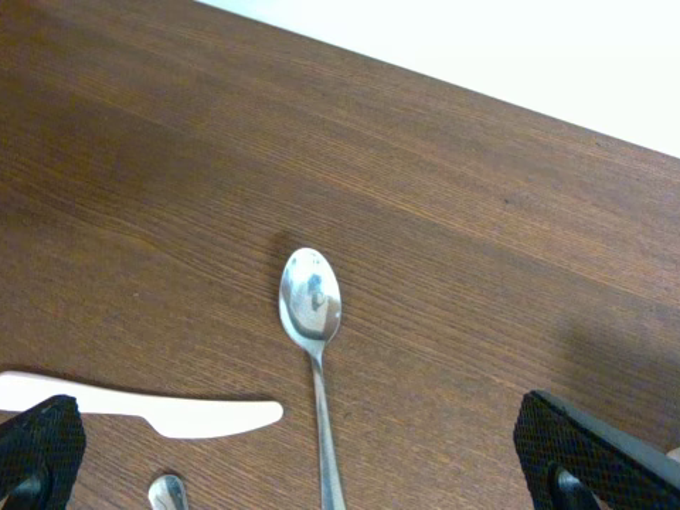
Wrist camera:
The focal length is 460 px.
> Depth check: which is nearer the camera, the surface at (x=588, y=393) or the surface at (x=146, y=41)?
The surface at (x=588, y=393), by the look of it.
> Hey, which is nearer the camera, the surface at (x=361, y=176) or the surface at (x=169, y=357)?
The surface at (x=169, y=357), by the look of it.
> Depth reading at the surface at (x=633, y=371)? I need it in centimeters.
Roughly 32.1 cm from the viewpoint.
